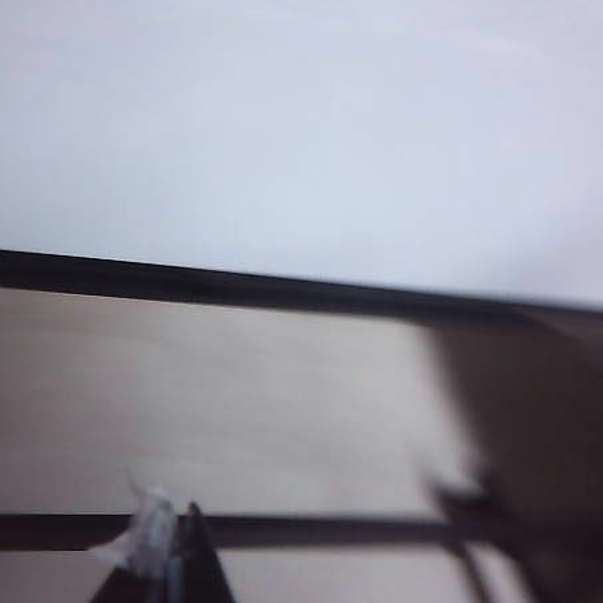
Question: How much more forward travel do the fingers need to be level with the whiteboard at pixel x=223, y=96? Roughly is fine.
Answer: 0.33 m

